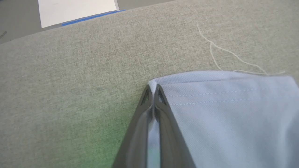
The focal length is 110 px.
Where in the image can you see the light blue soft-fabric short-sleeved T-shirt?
[233,121]

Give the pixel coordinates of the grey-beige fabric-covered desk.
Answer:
(70,81)

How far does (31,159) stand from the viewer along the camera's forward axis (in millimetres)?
87

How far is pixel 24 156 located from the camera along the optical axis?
0.091 meters

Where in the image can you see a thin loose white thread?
(212, 43)

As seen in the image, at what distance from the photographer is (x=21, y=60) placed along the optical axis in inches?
4.16
